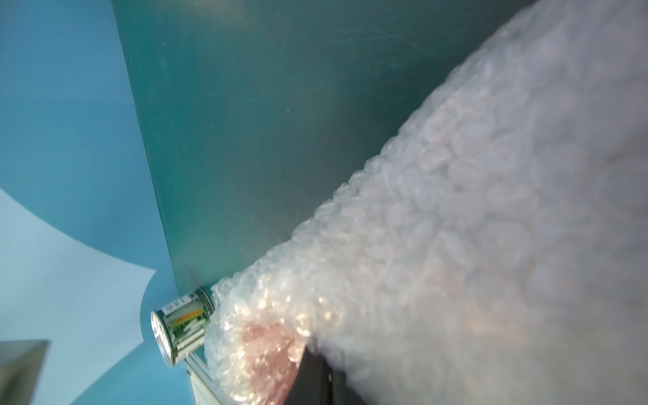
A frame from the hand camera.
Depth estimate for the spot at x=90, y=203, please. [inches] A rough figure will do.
17 in
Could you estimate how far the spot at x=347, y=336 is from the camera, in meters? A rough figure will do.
0.07 m
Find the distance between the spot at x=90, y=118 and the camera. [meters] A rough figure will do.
0.43 m
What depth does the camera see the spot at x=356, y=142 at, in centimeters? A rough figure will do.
14 cm
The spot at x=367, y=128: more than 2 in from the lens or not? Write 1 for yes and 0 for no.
1
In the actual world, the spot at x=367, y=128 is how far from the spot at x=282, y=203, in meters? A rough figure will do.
0.09 m
